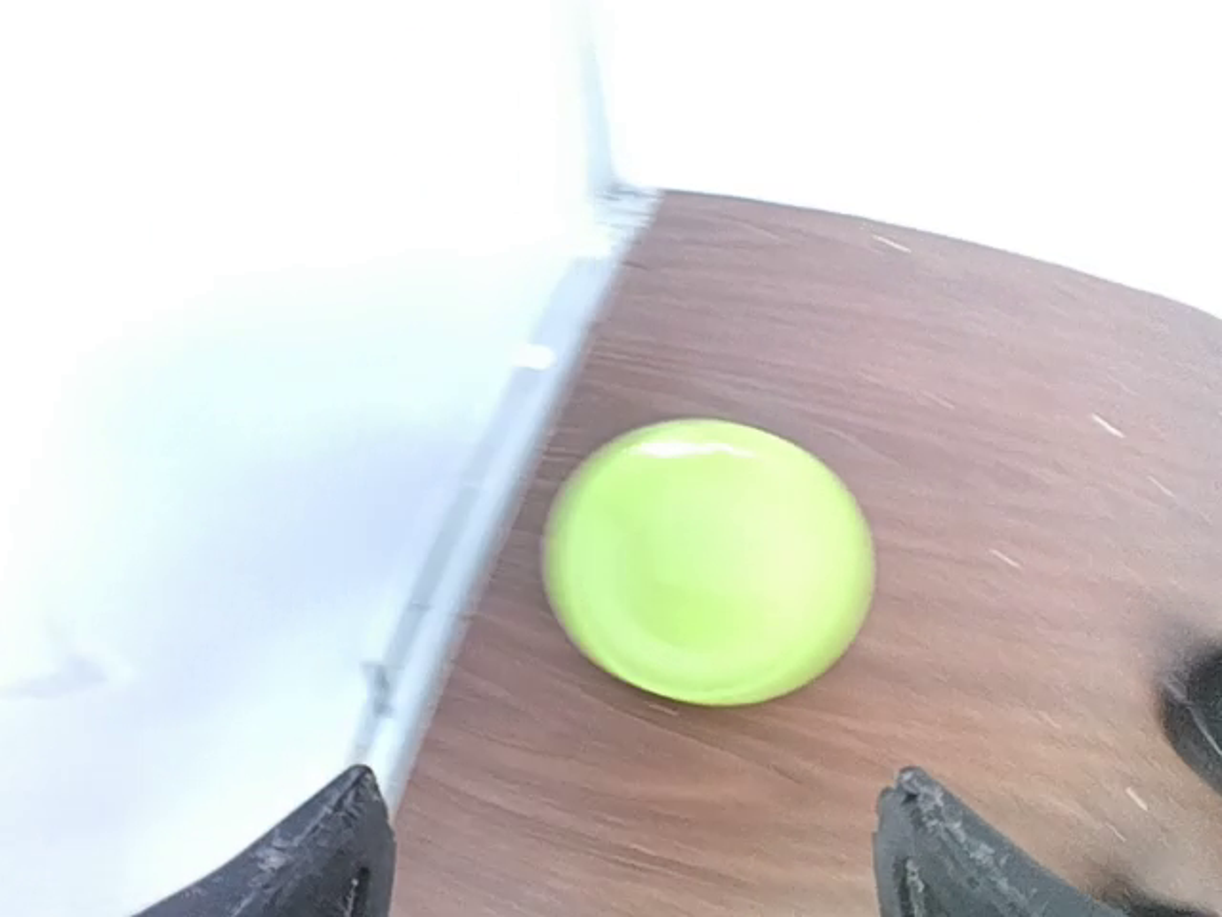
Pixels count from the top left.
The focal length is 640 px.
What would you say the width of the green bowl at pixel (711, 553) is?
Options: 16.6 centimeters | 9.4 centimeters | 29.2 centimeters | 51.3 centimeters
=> 16.6 centimeters
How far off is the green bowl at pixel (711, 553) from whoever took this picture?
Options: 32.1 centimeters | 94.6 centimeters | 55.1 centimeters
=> 32.1 centimeters
